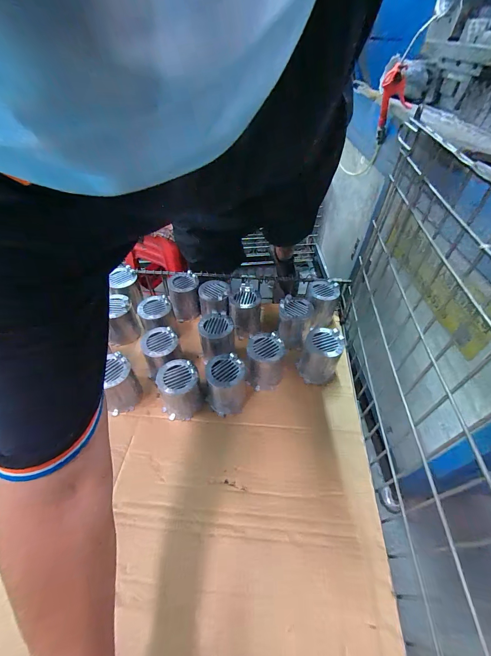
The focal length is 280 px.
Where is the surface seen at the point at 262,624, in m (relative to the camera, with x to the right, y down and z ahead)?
(0.025, 0.438, 0.413)

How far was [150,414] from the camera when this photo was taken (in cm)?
64.7

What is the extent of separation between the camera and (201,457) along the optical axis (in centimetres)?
58.5

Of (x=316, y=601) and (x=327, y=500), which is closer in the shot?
(x=316, y=601)

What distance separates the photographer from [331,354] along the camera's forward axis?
628mm

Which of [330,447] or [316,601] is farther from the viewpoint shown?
[330,447]

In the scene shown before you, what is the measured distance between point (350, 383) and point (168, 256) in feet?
2.304

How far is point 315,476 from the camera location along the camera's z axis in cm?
54.7

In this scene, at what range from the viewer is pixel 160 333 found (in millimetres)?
656

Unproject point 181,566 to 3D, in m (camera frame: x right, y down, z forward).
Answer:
(-0.105, 0.391, 0.459)

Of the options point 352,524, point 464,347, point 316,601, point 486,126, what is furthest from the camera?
point 486,126

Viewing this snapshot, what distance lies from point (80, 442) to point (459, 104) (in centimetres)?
113.8

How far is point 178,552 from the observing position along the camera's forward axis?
473mm

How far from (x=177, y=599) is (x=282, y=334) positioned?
0.538 meters

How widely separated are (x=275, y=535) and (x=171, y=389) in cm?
32.3

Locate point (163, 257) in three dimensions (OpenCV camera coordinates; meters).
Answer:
(-0.288, -0.245, 0.981)

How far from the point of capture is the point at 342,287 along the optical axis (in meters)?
0.835

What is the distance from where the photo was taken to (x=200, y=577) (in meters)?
0.447

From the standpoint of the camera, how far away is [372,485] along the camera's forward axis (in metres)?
0.539

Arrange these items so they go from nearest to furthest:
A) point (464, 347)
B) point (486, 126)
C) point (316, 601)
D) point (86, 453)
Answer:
point (86, 453)
point (316, 601)
point (464, 347)
point (486, 126)

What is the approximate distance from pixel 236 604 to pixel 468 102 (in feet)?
3.921

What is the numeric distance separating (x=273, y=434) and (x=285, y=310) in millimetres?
301

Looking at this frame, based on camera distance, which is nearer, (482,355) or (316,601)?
(316,601)
